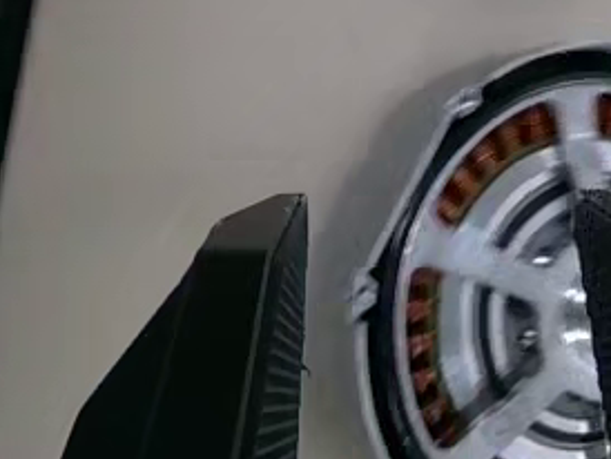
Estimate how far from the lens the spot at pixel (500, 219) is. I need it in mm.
151 mm or so.
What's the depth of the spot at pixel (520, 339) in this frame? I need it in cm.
I'd estimate 15.1 cm.
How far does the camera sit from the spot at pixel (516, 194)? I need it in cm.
Approximately 15.2 cm.
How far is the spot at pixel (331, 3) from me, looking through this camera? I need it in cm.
15.3 cm from the camera.
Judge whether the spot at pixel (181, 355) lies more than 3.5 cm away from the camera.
Yes
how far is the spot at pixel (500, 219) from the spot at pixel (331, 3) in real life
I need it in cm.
Looks like 4.8 cm.
